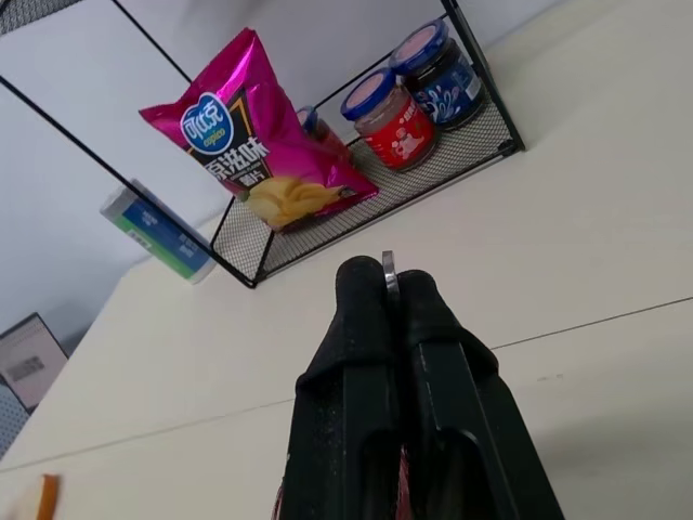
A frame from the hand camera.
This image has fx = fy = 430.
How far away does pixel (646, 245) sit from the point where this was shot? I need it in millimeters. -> 209
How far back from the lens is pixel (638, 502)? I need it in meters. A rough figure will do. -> 0.15
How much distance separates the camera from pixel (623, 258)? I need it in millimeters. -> 213
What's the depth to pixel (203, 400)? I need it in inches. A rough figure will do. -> 15
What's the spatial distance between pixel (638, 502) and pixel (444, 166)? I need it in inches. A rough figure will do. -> 11
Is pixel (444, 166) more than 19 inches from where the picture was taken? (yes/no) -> No.
